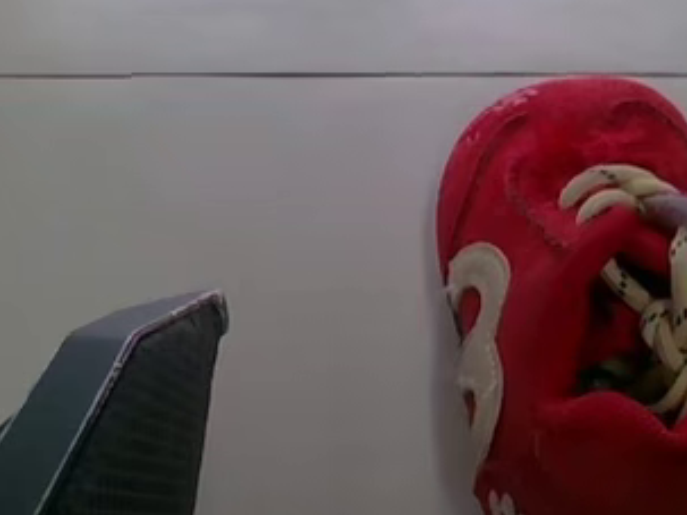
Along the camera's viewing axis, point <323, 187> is 26.4 cm out.
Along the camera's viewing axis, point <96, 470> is 6.9 cm out.
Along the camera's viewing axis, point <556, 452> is 14.1 cm out.
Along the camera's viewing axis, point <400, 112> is 28.8 cm out.
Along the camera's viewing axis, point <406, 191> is 26.0 cm out.
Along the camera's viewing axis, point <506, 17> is 32.5 cm out.
